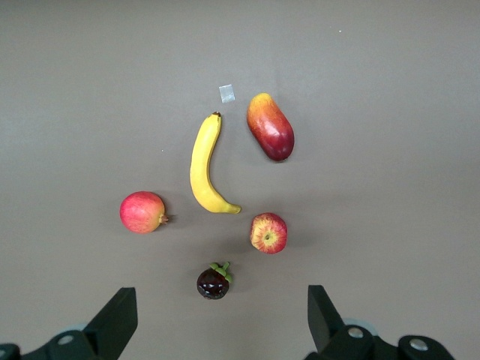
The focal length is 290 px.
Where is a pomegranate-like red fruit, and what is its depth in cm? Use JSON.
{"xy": [143, 211], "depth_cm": 50.5}
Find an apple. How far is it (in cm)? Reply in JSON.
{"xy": [269, 233], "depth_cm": 50.3}
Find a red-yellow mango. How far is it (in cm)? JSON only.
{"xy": [270, 126], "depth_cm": 48.5}
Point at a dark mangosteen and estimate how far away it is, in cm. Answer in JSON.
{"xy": [213, 282], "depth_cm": 54.0}
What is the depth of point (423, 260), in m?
0.566
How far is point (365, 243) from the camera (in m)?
0.565
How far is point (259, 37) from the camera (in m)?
0.517
